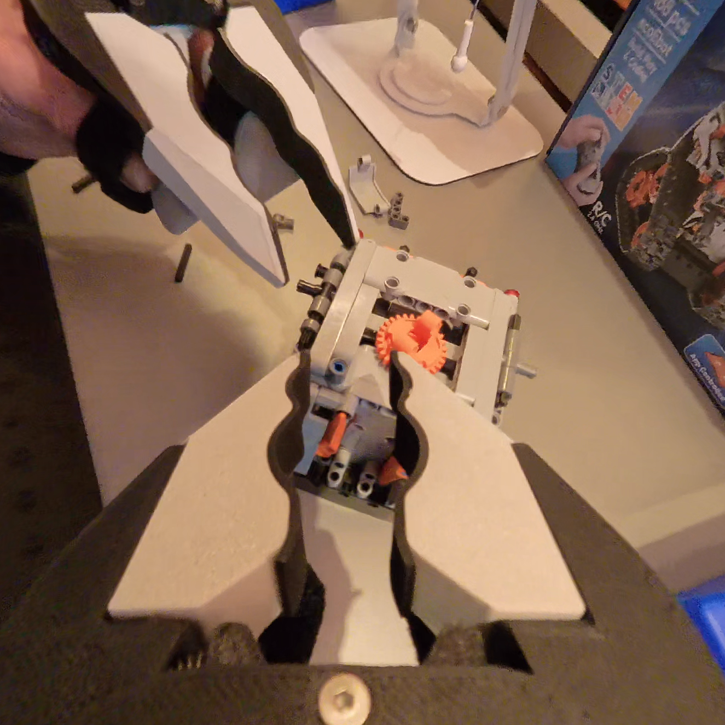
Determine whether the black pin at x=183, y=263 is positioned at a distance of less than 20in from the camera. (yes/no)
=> yes
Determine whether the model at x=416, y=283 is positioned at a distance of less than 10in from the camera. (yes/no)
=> yes
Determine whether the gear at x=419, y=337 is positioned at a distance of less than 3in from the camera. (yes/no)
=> no
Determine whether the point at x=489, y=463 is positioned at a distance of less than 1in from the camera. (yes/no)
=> no
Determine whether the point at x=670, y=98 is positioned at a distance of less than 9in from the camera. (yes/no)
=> no
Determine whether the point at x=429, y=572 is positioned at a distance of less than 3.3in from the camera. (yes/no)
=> yes
